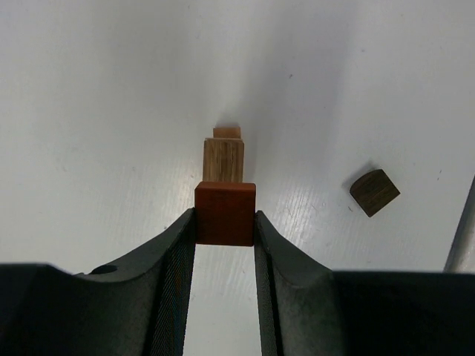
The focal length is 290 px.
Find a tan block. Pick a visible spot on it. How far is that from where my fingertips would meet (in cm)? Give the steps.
Where the fingertips would meet: at (224, 214), depth ≈ 14.9 cm
Tan block: at (223, 159), depth ≈ 21.4 cm
Forward = object depth - fingertip depth = 21.4 - 14.9 = 6.5 cm
Right of the fingertips ≈ -0.3 cm
Down from the fingertips ≈ -3.3 cm
Distance = sqrt(forward^2 + right^2 + down^2) = sqrt(6.5^2 + (-0.3)^2 + (-3.3)^2) = 7.3 cm
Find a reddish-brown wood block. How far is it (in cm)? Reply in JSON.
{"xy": [225, 213], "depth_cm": 13.7}
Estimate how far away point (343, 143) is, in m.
0.270
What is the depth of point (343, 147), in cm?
27.1
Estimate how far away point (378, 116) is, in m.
0.267
